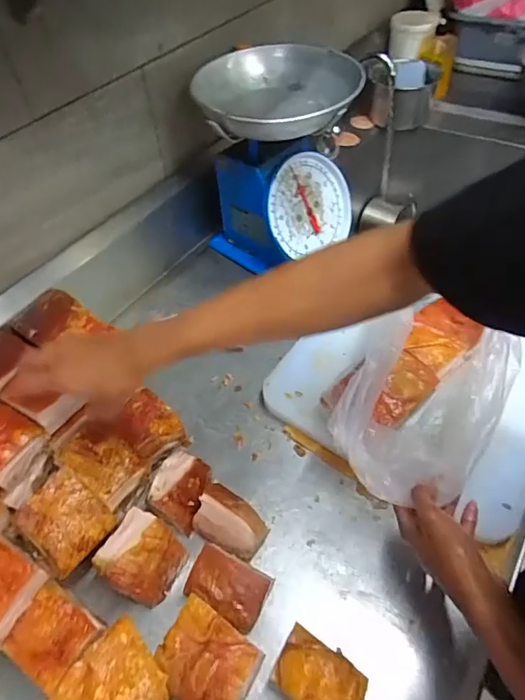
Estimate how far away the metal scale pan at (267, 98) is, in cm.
71.4
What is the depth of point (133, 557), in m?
0.478
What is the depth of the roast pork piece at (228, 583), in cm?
50.2
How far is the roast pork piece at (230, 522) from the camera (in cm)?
54.8
